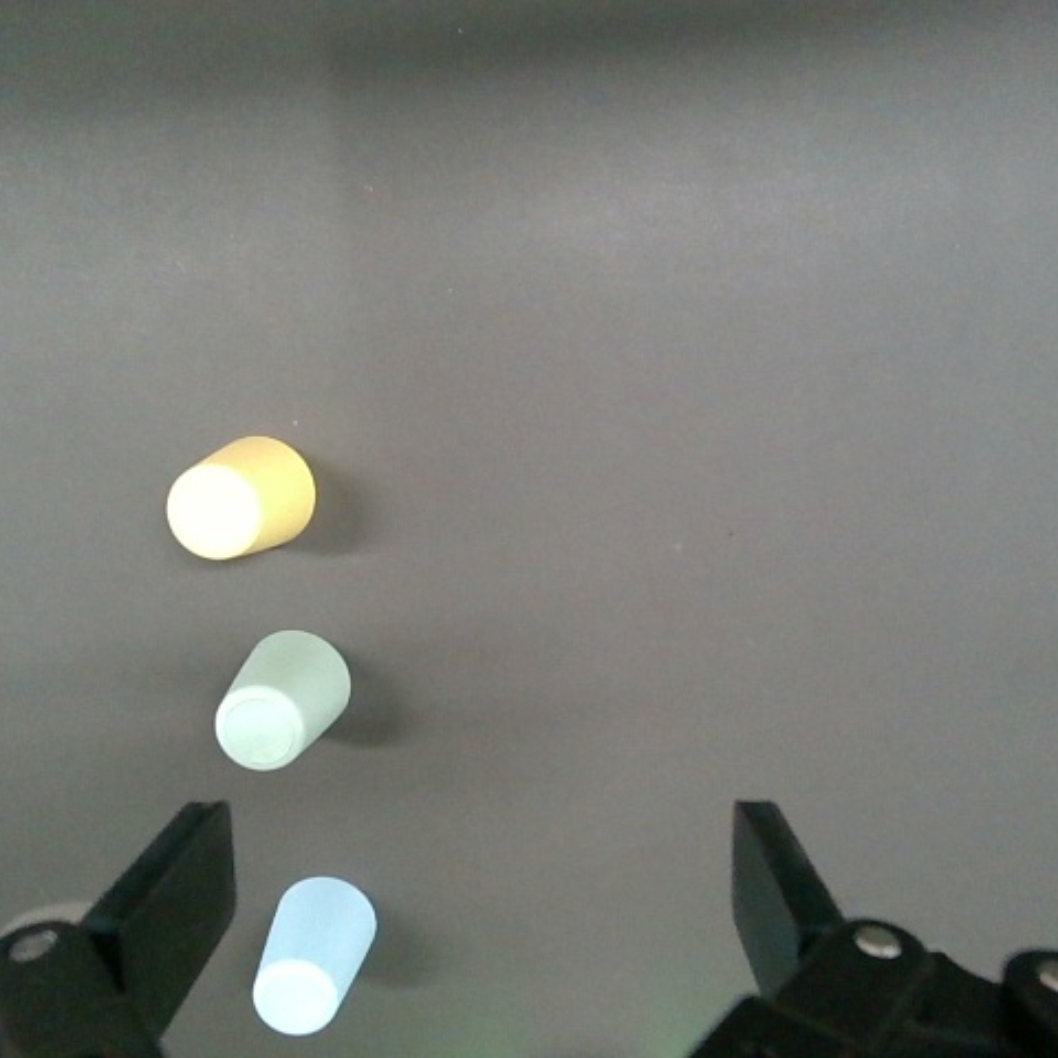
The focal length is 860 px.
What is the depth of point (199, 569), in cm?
59.0
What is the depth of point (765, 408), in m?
0.562
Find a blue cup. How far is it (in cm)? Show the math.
Position in the image: (318, 955)
Endpoints: (266, 940), (355, 973)
Size in pixels = √((355 − 266)² + (973 − 940)²) = 95 px
Physical size ≈ 6.5 cm
Depth = focal length × physical size / size in pixels = 860 × 6.5 / 95 = 58.8 cm
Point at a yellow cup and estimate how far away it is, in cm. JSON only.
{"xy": [239, 503], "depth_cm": 49.4}
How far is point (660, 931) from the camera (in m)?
0.640
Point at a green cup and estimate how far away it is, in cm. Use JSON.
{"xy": [281, 702], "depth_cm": 51.4}
